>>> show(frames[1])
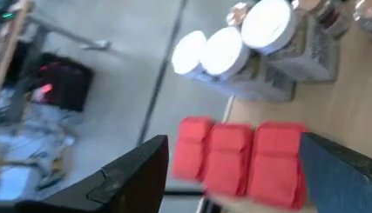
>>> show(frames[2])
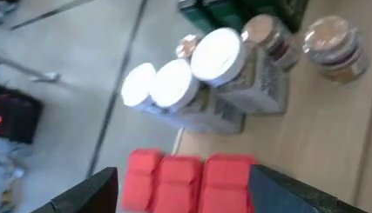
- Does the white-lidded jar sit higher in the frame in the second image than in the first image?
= no
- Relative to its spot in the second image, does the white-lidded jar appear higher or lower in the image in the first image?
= higher
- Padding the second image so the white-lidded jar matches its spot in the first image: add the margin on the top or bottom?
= bottom
